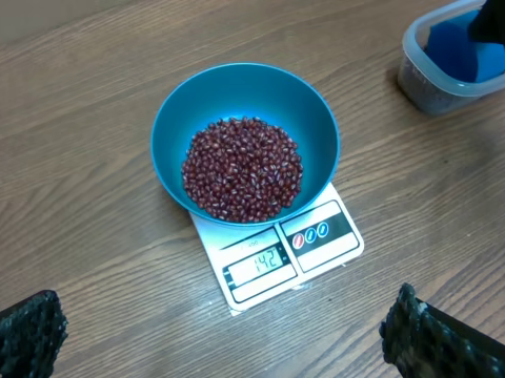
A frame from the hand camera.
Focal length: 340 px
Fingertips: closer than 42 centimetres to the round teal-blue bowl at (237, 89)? yes
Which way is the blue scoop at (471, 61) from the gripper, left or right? right
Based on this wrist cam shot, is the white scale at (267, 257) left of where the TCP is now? no
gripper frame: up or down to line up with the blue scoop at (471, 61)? up
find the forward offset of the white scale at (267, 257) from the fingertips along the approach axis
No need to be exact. approx. 21 centimetres
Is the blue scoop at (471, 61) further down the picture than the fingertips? no
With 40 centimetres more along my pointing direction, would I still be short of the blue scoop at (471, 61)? no
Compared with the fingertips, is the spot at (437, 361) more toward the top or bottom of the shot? bottom
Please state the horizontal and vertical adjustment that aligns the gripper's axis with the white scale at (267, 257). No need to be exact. right 4 centimetres, then down 14 centimetres
